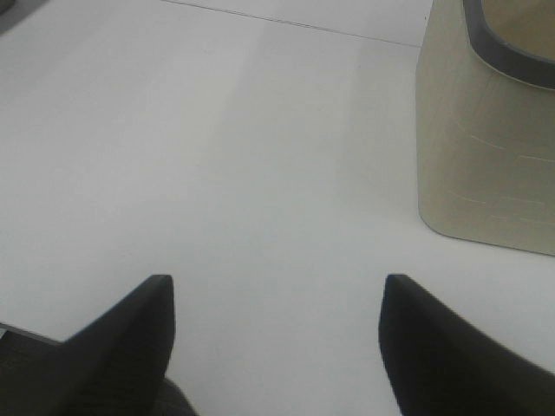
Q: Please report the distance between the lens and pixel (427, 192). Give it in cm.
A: 43.0 cm or so.
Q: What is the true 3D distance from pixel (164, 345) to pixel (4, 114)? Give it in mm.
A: ~527 mm
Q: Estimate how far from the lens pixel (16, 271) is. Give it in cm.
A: It's about 39.0 cm away.
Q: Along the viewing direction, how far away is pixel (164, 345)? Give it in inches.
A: The depth is 4.3 in.
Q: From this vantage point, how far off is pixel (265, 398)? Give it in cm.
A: Estimated at 33.2 cm.
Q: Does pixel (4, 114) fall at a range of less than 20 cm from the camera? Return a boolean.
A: False
